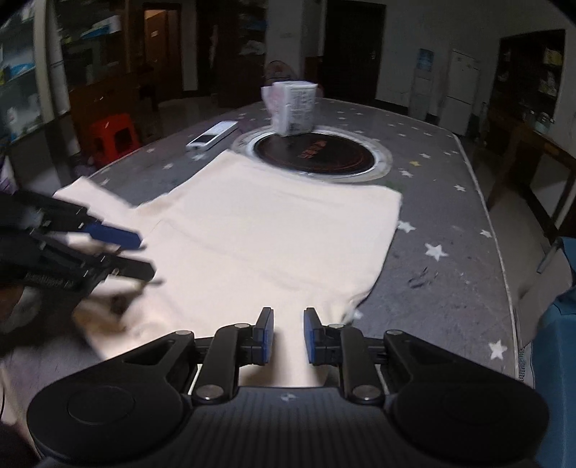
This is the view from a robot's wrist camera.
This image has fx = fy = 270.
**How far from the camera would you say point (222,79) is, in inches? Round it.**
Roughly 128 inches.

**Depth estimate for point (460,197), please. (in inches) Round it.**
The camera is 15 inches from point (460,197).

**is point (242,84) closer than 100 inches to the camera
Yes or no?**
no

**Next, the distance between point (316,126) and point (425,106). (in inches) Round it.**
roughly 167 inches

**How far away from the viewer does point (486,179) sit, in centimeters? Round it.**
About 219 centimeters from the camera.

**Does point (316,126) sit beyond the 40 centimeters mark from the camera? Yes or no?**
yes

